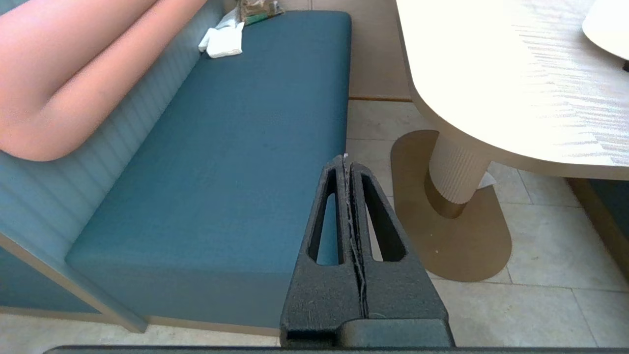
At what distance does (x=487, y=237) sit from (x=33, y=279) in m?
1.333

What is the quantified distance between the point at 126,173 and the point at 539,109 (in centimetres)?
80.0

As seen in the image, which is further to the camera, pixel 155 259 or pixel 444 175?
pixel 444 175

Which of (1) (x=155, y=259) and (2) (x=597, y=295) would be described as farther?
(2) (x=597, y=295)

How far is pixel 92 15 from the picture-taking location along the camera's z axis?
23.57 inches

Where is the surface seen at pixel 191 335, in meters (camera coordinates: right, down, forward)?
(-0.349, 0.435, 0.896)

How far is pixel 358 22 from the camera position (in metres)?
1.502

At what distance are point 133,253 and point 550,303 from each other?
1.212 m

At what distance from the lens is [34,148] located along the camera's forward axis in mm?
510

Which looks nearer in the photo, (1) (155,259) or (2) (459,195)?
(1) (155,259)

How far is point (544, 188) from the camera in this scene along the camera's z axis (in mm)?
1361

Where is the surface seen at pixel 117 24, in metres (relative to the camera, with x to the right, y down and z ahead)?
(-0.398, -0.310, 0.640)

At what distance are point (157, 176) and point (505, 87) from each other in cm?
69.8

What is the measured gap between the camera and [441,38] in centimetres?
52.2

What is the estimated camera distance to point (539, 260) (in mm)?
1143

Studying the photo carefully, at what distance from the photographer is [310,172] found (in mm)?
730

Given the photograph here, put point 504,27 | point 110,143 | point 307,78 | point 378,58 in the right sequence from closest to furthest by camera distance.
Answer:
point 504,27 < point 110,143 < point 307,78 < point 378,58

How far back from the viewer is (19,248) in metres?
0.547

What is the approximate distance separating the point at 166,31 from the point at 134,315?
72.9 cm

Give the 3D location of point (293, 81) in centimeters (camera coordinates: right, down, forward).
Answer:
(-7.3, -30.0, 98.8)

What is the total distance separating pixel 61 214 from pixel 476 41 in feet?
2.583

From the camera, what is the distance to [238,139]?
815 millimetres

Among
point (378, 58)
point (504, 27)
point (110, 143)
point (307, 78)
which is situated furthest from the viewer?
point (378, 58)
